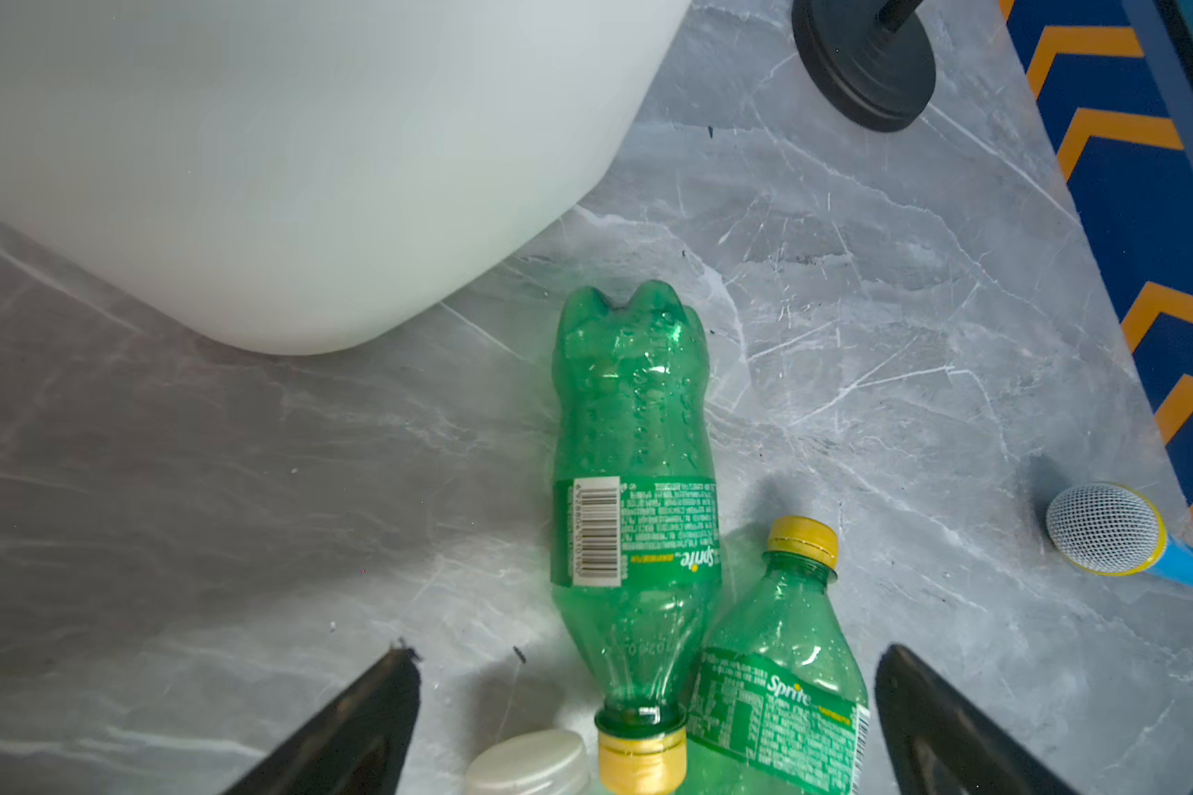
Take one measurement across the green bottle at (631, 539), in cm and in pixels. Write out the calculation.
Actual size ≈ 5.5 cm
Edges: (553, 539), (718, 539)
Size in the image = 718 - 553 = 165 px
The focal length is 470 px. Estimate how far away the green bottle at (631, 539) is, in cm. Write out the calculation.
Distance = focal length × actual size / size in the image = 470 × 5.5 / 165 = 15.7 cm
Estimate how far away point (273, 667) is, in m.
0.154
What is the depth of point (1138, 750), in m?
0.297
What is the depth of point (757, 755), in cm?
15.3
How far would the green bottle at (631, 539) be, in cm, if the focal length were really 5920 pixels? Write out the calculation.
Distance = focal length × actual size / size in the image = 5920 × 5.5 / 165 = 197.3 cm
